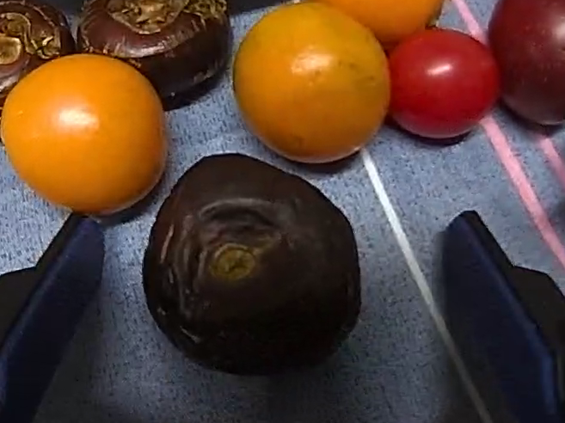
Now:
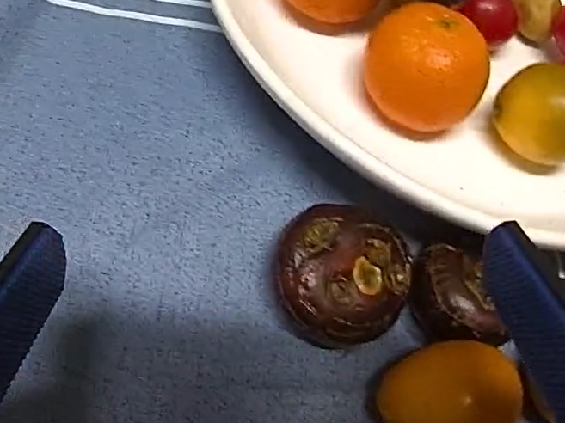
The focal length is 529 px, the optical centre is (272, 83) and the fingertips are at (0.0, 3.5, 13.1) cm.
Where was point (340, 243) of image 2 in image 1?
out of view
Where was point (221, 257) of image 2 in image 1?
out of view
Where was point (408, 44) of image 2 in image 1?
out of view
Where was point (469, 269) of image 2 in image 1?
[117, 4]
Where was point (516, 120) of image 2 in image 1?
out of view
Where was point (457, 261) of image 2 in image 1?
[105, 3]
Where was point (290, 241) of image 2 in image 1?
out of view
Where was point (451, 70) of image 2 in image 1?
out of view
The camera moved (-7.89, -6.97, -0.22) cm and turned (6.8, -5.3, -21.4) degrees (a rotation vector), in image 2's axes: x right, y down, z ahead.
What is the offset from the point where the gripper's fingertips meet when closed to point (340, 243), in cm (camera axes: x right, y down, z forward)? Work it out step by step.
Match in image 1: out of view, so can't triangulate
Depth ≈ 13.8 cm
Right of the camera ≈ 1.9 cm
Down from the camera ≈ 4.3 cm
Offset = (right, down, depth) − fingertips = (1.9, 4.3, 13.8) − (0.0, 3.5, 13.1) = (1.9, 0.8, 0.7) cm
Between the fingers? maybe
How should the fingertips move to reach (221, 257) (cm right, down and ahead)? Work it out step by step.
Match in image 1: out of view, so can't triangulate
Depth ≈ 15.1 cm
Right of the camera ≈ -1.5 cm
Down from the camera ≈ 5.2 cm
Offset = (right, down, depth) − fingertips = (-1.5, 5.2, 15.1) − (0.0, 3.5, 13.1) = (-1.5, 1.7, 2.0) cm
Between the fingers? no
